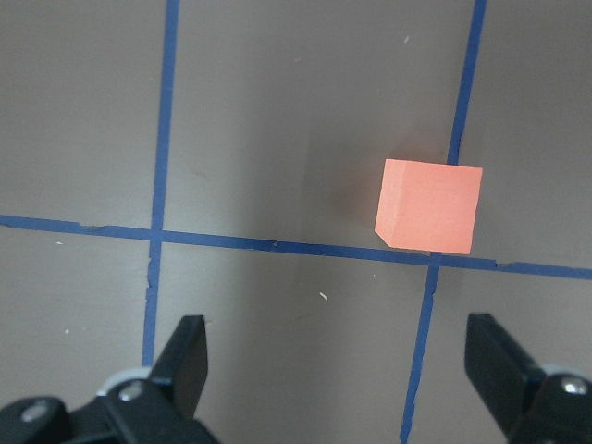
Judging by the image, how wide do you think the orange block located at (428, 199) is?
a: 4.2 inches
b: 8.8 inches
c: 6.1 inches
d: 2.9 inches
d
